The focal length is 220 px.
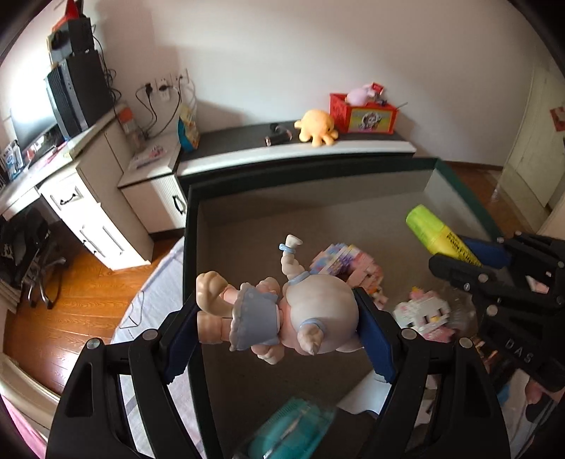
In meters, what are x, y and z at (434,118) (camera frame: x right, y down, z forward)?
(1.170, -0.841, 1.130)

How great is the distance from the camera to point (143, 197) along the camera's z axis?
84.5 centimetres

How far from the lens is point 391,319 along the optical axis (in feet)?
0.263

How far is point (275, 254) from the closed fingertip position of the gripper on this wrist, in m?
0.060

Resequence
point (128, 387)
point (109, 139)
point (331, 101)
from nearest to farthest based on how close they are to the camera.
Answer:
1. point (128, 387)
2. point (109, 139)
3. point (331, 101)

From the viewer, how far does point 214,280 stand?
3.63 inches

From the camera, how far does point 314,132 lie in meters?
0.880

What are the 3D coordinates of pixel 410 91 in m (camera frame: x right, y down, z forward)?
(0.850, -0.900, 0.976)

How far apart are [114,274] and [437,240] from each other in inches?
53.20

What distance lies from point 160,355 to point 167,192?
932mm

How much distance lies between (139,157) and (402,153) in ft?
4.250

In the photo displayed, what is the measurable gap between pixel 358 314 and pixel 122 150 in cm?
113.2

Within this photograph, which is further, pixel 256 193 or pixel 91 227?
pixel 91 227

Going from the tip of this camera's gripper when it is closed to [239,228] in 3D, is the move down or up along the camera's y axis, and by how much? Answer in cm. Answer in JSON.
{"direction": "up", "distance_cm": 3.8}

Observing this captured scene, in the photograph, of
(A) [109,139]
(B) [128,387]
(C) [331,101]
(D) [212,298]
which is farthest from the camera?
(C) [331,101]

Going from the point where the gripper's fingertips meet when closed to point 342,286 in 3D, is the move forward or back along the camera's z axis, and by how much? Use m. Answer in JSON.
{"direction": "back", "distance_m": 0.036}

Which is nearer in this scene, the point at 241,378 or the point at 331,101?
the point at 241,378

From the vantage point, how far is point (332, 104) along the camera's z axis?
3.283ft

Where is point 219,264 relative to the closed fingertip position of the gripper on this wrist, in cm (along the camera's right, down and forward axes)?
(-4.9, -0.7, 4.9)

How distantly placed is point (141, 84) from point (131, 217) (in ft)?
2.239

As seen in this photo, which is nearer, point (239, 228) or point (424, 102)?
point (239, 228)

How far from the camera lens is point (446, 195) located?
0.199m

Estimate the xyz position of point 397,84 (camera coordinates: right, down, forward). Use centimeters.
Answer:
(73.7, -89.9, 94.8)

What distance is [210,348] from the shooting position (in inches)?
4.69

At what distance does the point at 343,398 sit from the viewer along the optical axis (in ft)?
0.368

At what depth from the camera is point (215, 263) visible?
17.8cm

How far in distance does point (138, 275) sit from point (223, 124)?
0.922 m
